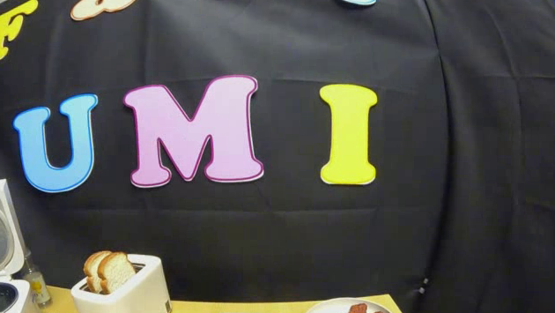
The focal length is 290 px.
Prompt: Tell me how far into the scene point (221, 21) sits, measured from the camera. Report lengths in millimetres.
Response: 726 mm

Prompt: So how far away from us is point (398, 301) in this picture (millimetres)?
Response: 792 mm

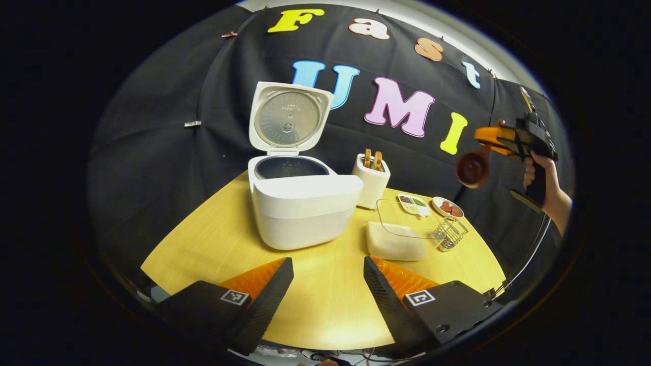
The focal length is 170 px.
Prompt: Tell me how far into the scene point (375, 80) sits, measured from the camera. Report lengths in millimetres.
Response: 607 mm

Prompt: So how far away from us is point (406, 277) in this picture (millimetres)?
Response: 94 mm

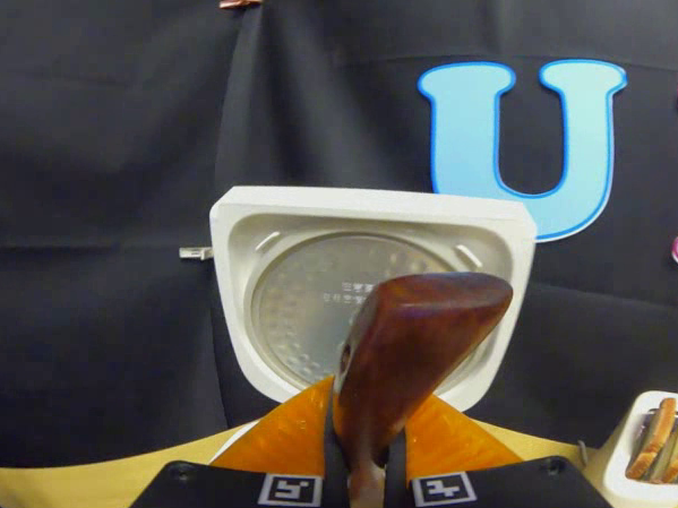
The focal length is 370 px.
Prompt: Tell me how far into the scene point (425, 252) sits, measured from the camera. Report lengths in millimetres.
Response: 236 mm

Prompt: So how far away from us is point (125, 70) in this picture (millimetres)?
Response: 654 mm

